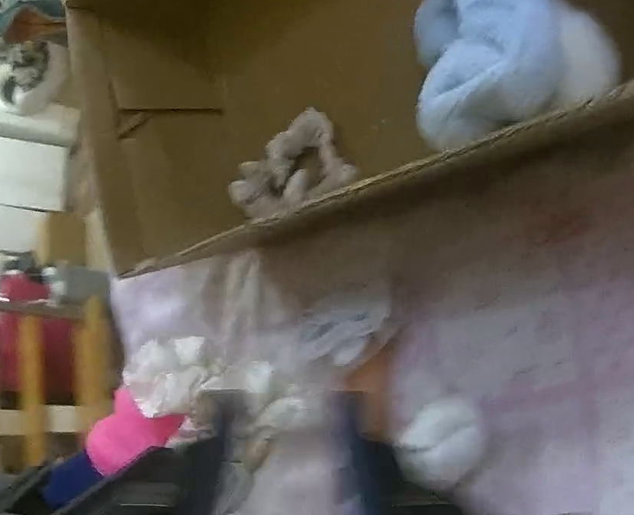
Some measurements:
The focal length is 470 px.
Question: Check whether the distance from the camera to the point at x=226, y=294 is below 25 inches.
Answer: Yes

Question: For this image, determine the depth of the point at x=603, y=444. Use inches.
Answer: About 5 inches.

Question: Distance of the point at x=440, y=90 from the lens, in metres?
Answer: Roughly 0.14 metres from the viewpoint.

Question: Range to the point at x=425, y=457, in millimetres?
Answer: Looks like 152 millimetres.

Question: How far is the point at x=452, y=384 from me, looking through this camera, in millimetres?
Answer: 180 millimetres from the camera.

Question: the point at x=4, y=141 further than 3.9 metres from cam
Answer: No

